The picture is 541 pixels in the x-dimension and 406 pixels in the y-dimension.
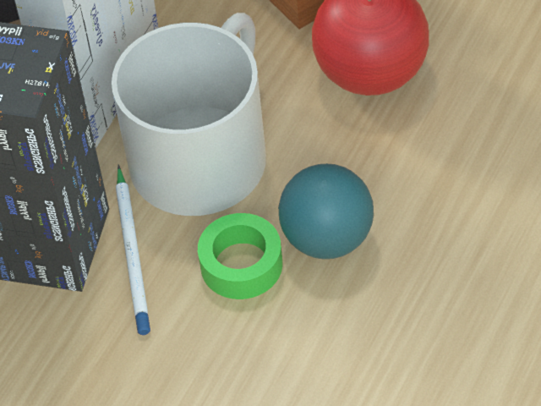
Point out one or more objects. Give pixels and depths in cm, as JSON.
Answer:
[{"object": "mug", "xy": [188, 96], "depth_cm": 113.7}]

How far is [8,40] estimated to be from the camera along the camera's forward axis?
0.972 metres

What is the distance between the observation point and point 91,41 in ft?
3.546

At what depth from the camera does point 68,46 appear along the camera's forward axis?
3.208 ft

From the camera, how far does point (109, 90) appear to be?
112.8 centimetres

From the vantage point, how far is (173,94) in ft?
3.712

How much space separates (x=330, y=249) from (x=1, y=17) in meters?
0.307

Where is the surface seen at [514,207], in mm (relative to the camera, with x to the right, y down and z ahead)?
(149, 3, 1087)

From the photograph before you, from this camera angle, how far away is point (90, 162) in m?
1.049

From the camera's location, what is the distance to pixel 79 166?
102.9 cm

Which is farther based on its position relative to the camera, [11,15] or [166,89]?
[11,15]

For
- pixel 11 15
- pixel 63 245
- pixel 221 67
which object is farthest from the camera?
pixel 11 15

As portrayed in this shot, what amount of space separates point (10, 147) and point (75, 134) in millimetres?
57

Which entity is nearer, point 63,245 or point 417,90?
point 63,245

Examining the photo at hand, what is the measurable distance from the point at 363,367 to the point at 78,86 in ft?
0.750

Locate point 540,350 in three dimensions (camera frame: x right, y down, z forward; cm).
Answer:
(15.5, 8.5, 102.5)

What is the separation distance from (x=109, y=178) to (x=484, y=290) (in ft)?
0.809

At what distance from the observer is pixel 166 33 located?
1086 millimetres
